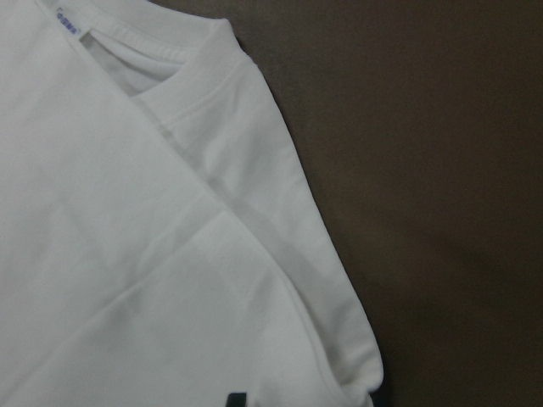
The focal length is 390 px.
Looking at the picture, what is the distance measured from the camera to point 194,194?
188mm

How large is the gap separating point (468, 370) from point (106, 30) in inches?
9.11

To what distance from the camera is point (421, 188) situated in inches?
6.56

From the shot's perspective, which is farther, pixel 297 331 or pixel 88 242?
pixel 88 242

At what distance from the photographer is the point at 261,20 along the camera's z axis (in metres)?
0.20

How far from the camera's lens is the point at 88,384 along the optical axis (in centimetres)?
18.5

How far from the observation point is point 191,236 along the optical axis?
18.5 cm

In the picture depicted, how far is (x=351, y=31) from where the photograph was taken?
0.606 feet

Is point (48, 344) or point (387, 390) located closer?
point (387, 390)

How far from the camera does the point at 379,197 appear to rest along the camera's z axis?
0.557 feet

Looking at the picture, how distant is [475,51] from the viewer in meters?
0.17

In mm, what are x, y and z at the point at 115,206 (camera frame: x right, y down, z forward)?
(-79, 2, 198)

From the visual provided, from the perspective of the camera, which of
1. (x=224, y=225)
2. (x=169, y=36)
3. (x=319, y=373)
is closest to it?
(x=319, y=373)

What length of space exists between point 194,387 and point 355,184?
115 millimetres

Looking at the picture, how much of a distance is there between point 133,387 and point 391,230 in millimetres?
137

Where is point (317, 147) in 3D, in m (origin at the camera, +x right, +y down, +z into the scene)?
(0.021, -0.025, 0.179)

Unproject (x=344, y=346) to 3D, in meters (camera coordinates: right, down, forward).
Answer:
(0.030, 0.059, 0.161)

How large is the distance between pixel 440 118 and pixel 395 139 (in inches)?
0.82

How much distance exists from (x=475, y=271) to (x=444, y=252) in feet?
0.04

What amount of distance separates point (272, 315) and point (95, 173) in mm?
117

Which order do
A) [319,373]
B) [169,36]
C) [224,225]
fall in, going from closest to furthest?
[319,373] < [224,225] < [169,36]

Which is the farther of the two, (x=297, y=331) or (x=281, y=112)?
(x=281, y=112)

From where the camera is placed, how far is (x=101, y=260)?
19.5 cm
